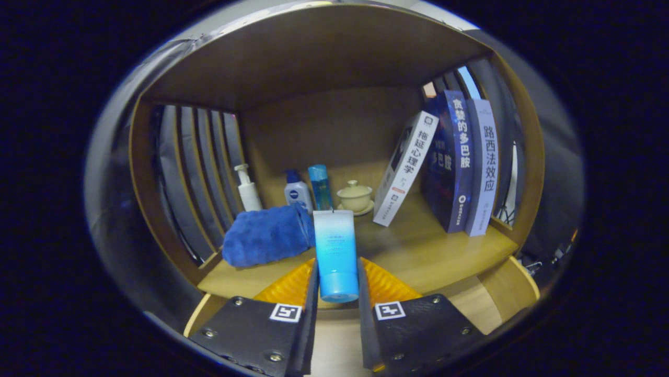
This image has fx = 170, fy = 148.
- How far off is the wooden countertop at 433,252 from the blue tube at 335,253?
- 17.8cm
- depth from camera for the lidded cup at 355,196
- 36.6cm
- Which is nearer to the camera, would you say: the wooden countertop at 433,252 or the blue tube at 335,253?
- the blue tube
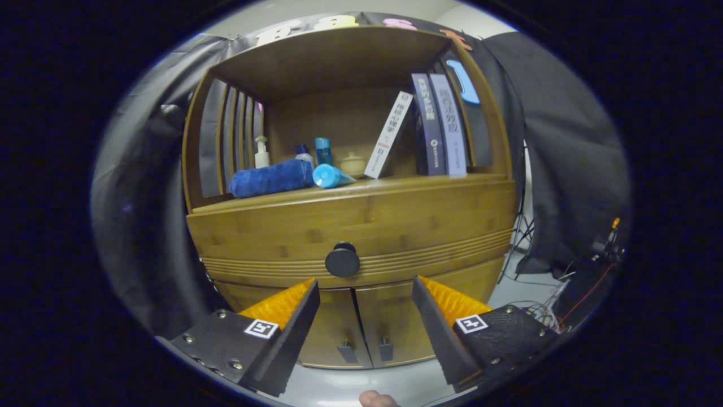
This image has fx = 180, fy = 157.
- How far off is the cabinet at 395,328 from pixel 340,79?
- 73.5cm
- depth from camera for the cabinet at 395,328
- 26.9cm
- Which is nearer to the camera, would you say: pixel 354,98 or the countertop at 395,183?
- the countertop at 395,183
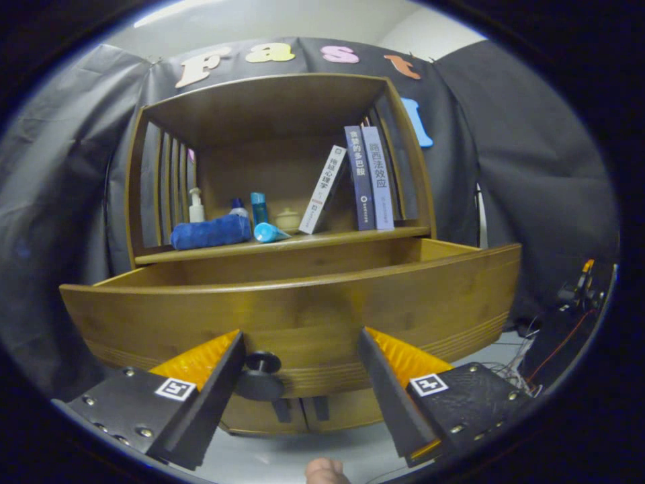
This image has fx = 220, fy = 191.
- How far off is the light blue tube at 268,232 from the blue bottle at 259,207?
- 27.4cm
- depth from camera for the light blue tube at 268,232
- 32.6cm
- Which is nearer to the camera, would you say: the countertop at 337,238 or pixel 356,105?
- the countertop at 337,238
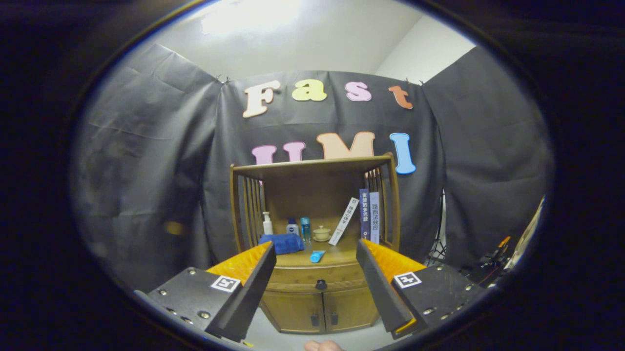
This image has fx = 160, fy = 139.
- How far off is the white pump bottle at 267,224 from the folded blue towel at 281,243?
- 18.2cm
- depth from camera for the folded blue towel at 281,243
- 56.7cm
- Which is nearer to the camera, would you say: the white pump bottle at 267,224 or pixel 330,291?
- pixel 330,291
